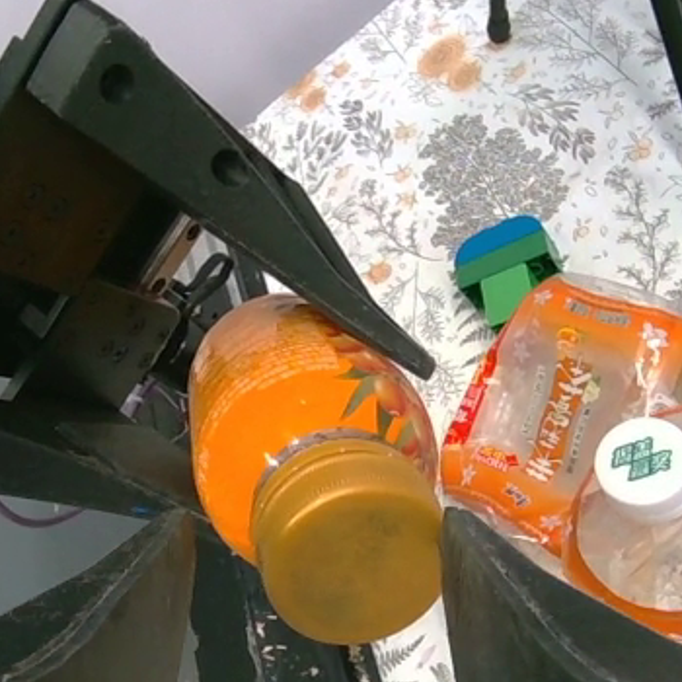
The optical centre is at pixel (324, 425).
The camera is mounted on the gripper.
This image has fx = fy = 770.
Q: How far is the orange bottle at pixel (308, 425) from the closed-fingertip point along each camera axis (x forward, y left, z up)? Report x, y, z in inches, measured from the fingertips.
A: 0.9, 0.1, 0.8
